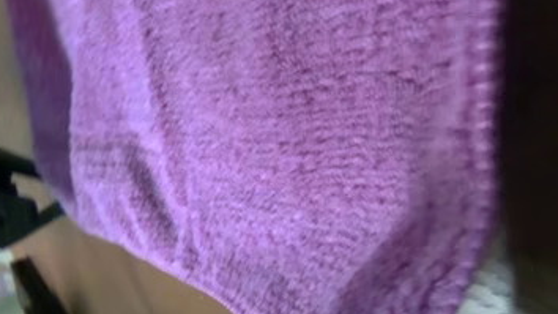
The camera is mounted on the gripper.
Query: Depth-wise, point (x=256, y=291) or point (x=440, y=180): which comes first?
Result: point (x=440, y=180)
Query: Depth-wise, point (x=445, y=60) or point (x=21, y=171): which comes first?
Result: point (x=445, y=60)
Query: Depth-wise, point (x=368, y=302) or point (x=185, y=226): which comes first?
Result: point (x=368, y=302)
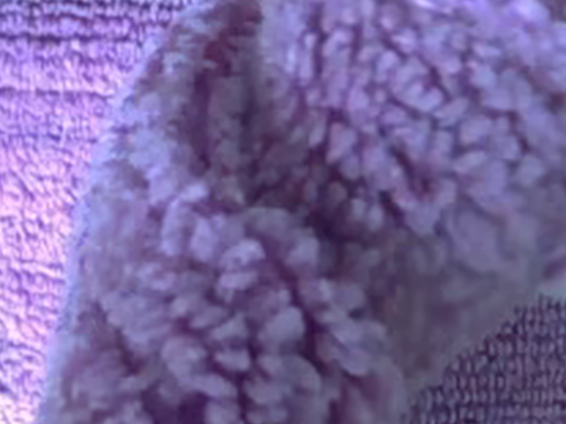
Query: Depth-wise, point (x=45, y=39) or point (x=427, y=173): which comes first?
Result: point (x=427, y=173)
